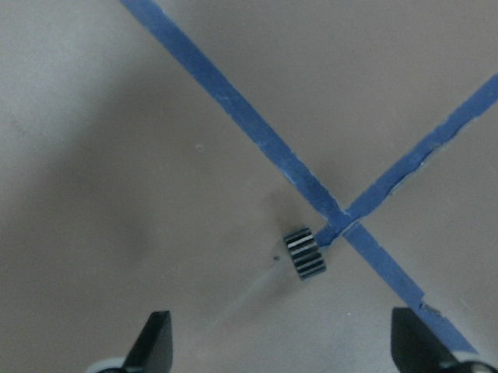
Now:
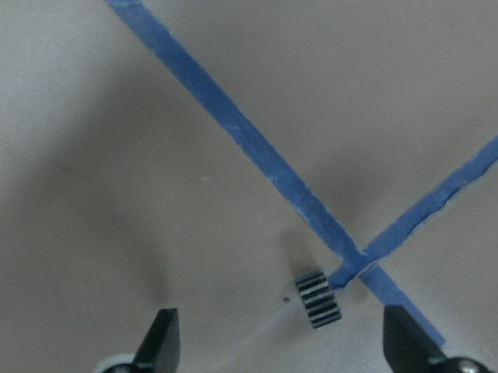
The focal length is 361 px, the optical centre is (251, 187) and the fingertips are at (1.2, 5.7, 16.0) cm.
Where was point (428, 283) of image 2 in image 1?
[406, 239]
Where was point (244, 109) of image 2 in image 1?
[233, 80]
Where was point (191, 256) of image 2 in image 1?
[186, 219]
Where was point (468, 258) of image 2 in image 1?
[443, 215]
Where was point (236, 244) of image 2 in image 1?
[228, 206]
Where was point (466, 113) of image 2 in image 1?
[436, 80]
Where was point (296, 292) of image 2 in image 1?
[286, 251]
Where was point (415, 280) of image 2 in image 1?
[394, 238]
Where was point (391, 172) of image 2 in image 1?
[370, 137]
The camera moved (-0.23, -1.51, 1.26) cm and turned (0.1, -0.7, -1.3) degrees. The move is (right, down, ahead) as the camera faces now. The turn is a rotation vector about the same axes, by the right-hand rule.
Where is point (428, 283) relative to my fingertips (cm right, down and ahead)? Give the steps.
Same point in image 1: (406, 239)
Lens distortion: small
Without the rotation = (406, 239) rotated by (-0.1, 0.7, 1.3) degrees = (410, 243)
Disparity in y = 243 - 283 = -40 px
Pixels from centre = 243 - 187 = 56 px
Depth = (focal length * move down - pixels from centre * move ahead) / disparity = (361 * (-1.51) - 56 * 1.26) / (-40) = (-545.11 - 70.56) / (-40) = -615.67 / (-40) = 15.4 cm
Right of the camera = (x - centre x) * depth / focal length = (428 - 251) * 15.4 / 361 = 7.6 cm
Down from the camera = (y - centre y) * depth / focal length = (283 - 187) * 15.4 / 361 = 4.1 cm
Offset = (right, down, depth) - fingertips = (7.6, 4.1, 15.4) - (1.2, 5.7, 16.0) = (6.4, -1.6, -0.6) cm
Between the fingers? no
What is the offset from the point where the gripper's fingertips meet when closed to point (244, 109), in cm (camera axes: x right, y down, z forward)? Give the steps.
Same point in image 1: (233, 80)
Lens distortion: small
Without the rotation = (233, 80) rotated by (-0.1, 0.7, 1.3) degrees = (240, 80)
Disparity in y = 80 - 109 = -29 px
Pixels from centre = 80 - 187 = -107 px
Depth = (focal length * move down - pixels from centre * move ahead) / disparity = (361 * (-1.51) - (-107) * 1.26) / (-29) = (-545.11 - (-134.82)) / (-29) = -410.29 / (-29) = 14.1 cm
Right of the camera = (x - centre x) * depth / focal length = (244 - 251) * 14.1 / 361 = -0.3 cm
Down from the camera = (y - centre y) * depth / focal length = (109 - 187) * 14.1 / 361 = -3.0 cm
Offset = (right, down, depth) - fingertips = (-0.3, -3.0, 14.1) - (1.2, 5.7, 16.0) = (-1.5, -8.7, -1.9) cm
Between the fingers? no
